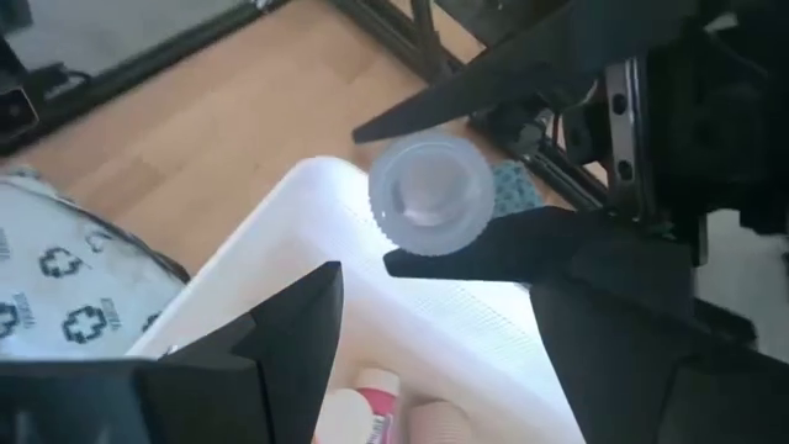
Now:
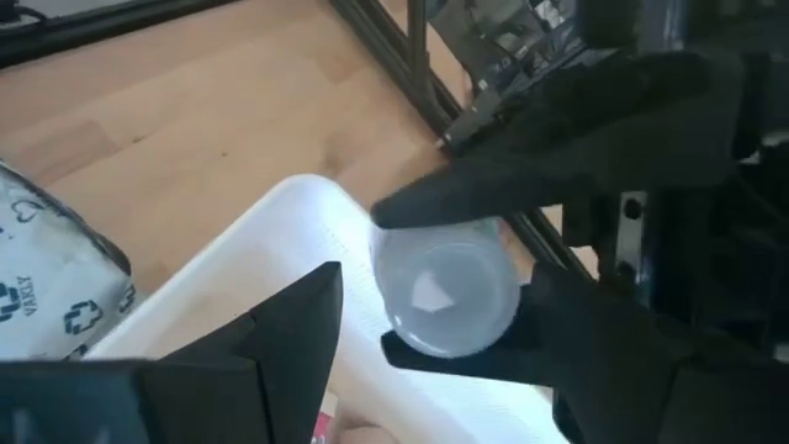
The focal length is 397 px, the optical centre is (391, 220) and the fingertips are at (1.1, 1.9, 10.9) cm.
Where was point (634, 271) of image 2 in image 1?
[631, 166]
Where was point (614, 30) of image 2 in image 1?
out of view
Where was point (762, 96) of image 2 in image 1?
out of view
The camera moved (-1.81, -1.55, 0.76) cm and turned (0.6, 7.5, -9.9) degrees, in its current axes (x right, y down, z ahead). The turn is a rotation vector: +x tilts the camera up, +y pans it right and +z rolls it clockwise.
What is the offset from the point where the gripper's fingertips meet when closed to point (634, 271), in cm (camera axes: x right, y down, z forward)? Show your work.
Match in image 1: (631, 166)
Lens distortion: small
Without the rotation = (631, 166) rotated by (-0.6, -7.5, 9.9) degrees = (570, 209)
Shift in x = 570 - 634 = -64 px
Pixels from centre = 570 - 391 = 179 px
Depth = (focal length * move right - pixels from centre * move ahead) / shift = (397 * (-1.81) - 179 * 0.76) / (-64) = (-718.57 - 136.04) / (-64) = -854.61 / (-64) = 13.4 cm
Right of the camera = (x - centre x) * depth / focal length = (634 - 391) * 13.4 / 397 = 8.2 cm
Down from the camera = (y - centre y) * depth / focal length = (271 - 220) * 13.4 / 397 = 1.7 cm
From the fingertips = (right, down, depth) - fingertips = (8.2, 1.7, 13.4) - (1.1, 1.9, 10.9) = (7.1, -0.2, 2.5) cm
Between the fingers? no
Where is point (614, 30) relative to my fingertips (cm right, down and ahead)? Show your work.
Match in image 1: out of view, so can't triangulate
Depth by eye ≈ 13.9 cm
Right of the camera ≈ 7.9 cm
Down from the camera ≈ -6.8 cm
From the fingertips = (right, down, depth) - fingertips = (7.9, -6.8, 13.9) - (1.1, 1.9, 10.9) = (6.8, -8.7, 3.0) cm
Between the fingers? no
